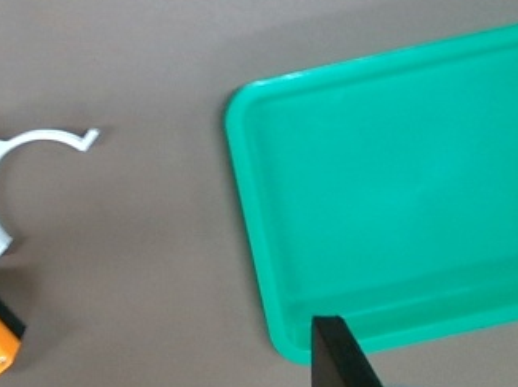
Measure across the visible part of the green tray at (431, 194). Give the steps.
True span ≈ 26.3 cm
Edges: (404, 50), (464, 331)
Span in the image = √((464 - 404)² + (331 - 50)²) = 287 px
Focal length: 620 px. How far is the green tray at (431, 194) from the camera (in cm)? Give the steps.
Depth = focal length × true span / span in the image = 620 × 26.3 / 287 = 56.8 cm
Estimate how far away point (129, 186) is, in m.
0.562
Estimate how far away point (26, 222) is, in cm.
56.5
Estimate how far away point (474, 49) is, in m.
0.529
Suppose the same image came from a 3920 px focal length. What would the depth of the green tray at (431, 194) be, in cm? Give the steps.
Depth = focal length × true span / span in the image = 3920 × 26.3 / 287 = 359.2 cm
